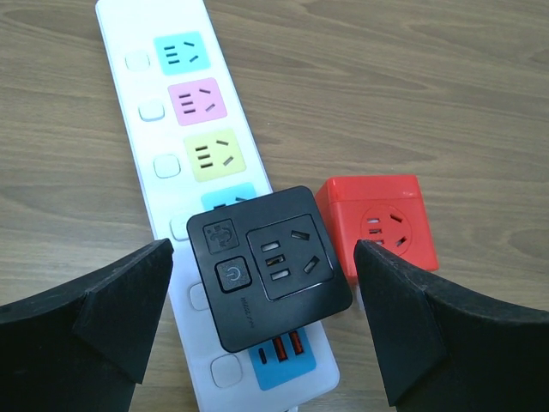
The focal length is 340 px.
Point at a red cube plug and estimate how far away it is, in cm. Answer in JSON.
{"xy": [380, 209], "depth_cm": 19.1}
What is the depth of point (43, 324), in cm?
6.9
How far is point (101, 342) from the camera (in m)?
0.091
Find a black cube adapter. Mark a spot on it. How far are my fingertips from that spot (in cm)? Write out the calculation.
Where the fingertips would meet: pixel (263, 247), depth ≈ 14.9 cm
Black cube adapter: pixel (271, 274), depth ≈ 14.1 cm
Forward = object depth - fingertip depth = 14.1 - 14.9 = -0.8 cm
Right of the fingertips ≈ 0.4 cm
Down from the fingertips ≈ 1.0 cm
Straight-line distance = sqrt(forward^2 + right^2 + down^2) = sqrt((-0.8)^2 + 0.4^2 + 1.0^2) = 1.3 cm
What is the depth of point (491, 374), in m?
0.061
